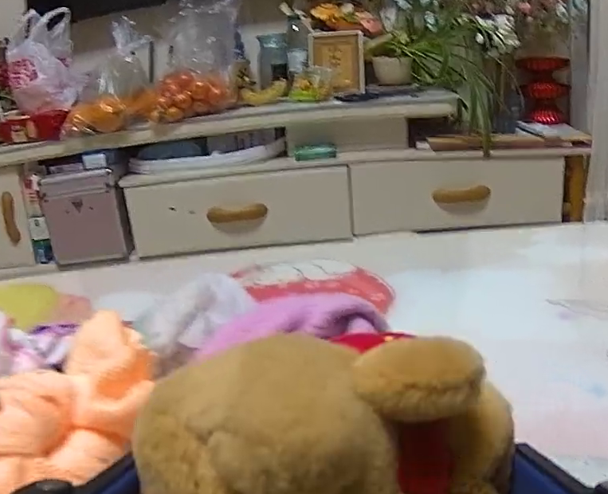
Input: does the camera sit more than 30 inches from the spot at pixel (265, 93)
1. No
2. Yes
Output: 2
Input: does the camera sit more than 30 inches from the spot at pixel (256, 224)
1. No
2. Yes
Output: 2
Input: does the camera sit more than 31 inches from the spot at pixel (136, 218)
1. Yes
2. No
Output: 1
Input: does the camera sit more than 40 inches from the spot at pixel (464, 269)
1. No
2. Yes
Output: 1
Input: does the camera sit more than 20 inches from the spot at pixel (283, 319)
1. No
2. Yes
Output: 1
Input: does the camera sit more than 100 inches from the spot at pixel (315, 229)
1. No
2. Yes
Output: 1
